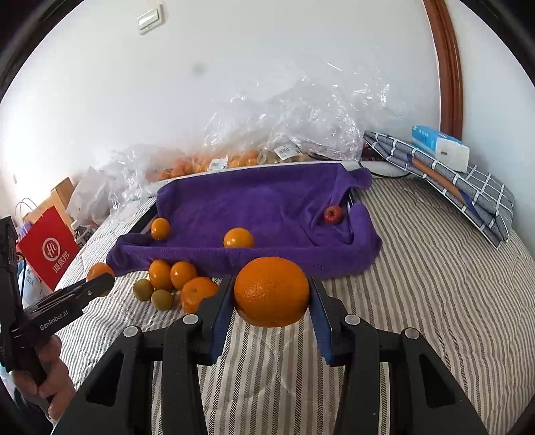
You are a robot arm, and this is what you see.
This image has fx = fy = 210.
The physical width of the larger orange comes out to 4 cm.
Between the larger orange and the tissue box, the nearer to the camera turns out to be the larger orange.
The z-distance from the camera to the small red fruit is 24 cm.
In the real scene, the small red fruit near (333, 214) and the larger orange near (271, 291) are separated by 17 cm, point to point.
